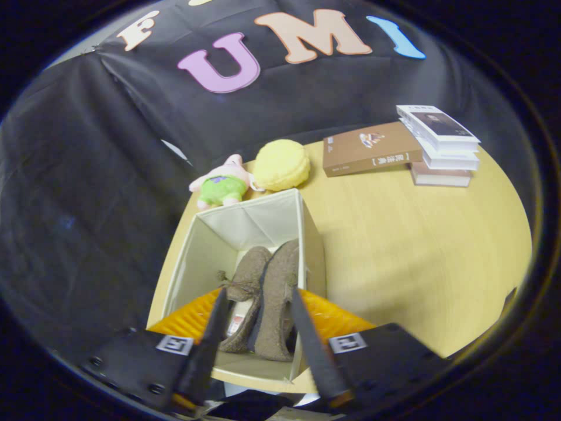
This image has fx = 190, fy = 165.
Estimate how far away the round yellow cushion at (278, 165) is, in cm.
49.7
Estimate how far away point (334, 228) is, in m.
0.39
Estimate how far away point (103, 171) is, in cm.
48.2
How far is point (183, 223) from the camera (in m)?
0.66
